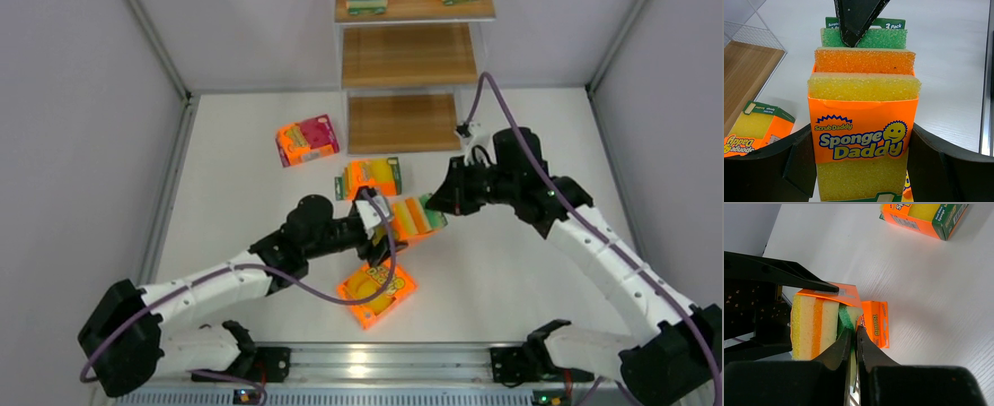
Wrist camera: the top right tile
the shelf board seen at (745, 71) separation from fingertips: 41.3cm
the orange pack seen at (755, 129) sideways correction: left by 18.4cm
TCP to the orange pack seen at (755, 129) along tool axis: 6.2cm
